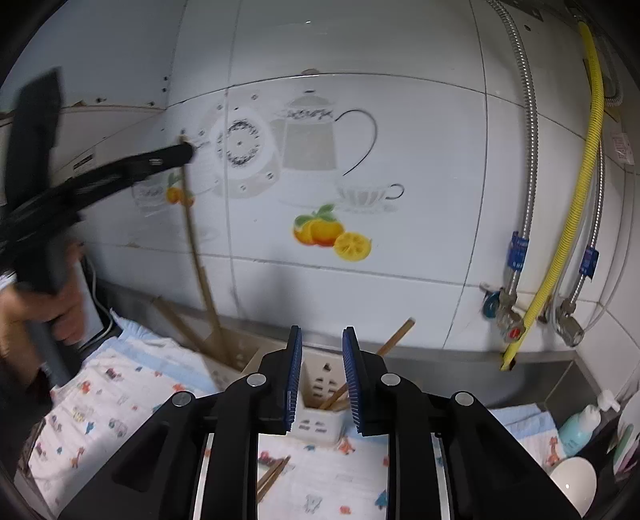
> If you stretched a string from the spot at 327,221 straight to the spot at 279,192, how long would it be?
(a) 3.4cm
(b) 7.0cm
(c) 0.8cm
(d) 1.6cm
b
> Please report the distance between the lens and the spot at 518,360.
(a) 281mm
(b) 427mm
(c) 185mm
a
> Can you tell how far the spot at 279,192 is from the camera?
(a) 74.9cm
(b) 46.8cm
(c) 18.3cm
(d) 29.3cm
d
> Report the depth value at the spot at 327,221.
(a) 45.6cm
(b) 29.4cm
b
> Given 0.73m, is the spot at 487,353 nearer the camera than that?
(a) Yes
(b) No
a
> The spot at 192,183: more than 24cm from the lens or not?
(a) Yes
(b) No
a
